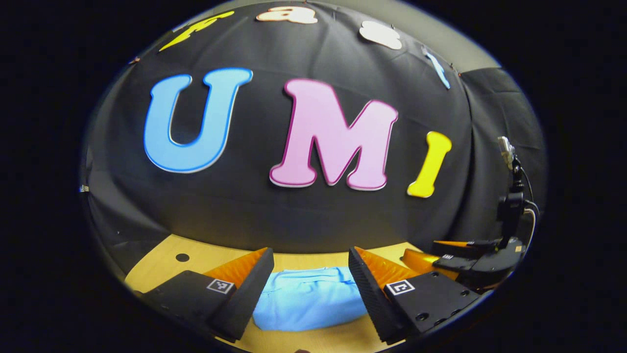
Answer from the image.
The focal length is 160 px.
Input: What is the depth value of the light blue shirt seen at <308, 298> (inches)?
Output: 12.1 inches.
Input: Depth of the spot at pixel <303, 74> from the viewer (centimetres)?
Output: 31.3 centimetres.
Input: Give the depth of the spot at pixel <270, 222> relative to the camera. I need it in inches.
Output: 16.3 inches.
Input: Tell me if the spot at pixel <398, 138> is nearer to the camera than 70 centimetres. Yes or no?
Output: Yes.
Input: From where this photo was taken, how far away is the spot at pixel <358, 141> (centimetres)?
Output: 39.6 centimetres.
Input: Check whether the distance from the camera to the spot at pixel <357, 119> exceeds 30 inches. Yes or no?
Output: No.
